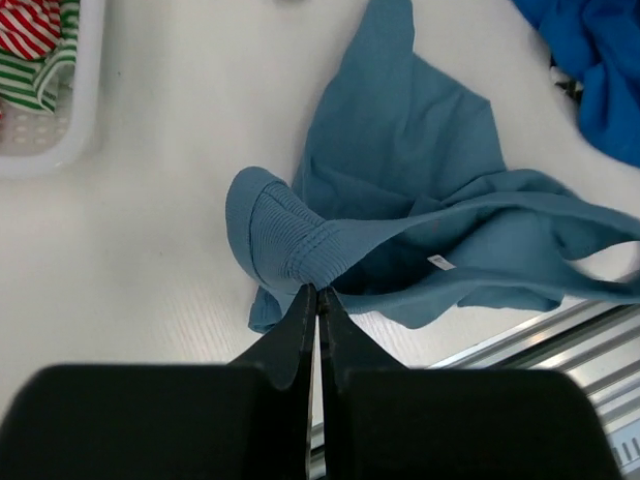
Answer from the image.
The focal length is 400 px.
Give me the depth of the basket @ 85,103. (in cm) 24.3cm
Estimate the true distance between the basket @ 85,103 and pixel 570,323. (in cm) 43.2cm
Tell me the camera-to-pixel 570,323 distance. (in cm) 37.4cm
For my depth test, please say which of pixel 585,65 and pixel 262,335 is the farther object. pixel 585,65
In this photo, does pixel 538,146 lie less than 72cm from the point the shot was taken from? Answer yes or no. yes
